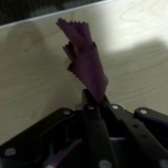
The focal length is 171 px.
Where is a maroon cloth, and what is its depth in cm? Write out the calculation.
Location: (88, 65)
Edge pixels: (69, 21), (98, 103)
Span in the image = √((98 − 69)² + (103 − 21)²) = 87 px
Actual span ≈ 7.2 cm
Distance = focal length × actual span / span in the image = 171 × 7.2 / 87 = 14.2 cm
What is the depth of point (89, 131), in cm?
9.3
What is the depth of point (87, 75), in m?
0.14
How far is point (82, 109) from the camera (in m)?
0.13
